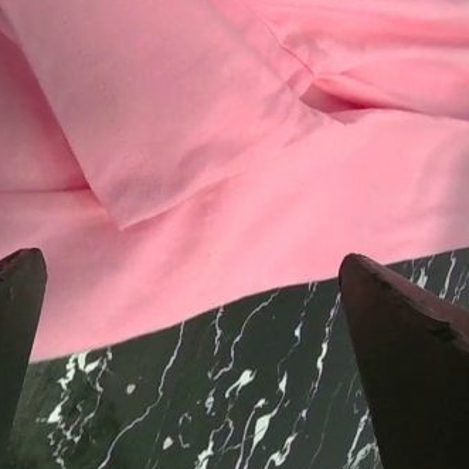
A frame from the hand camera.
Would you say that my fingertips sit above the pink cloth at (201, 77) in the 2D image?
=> no
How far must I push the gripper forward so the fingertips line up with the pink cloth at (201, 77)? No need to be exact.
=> 7 centimetres
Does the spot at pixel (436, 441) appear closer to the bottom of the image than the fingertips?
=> yes
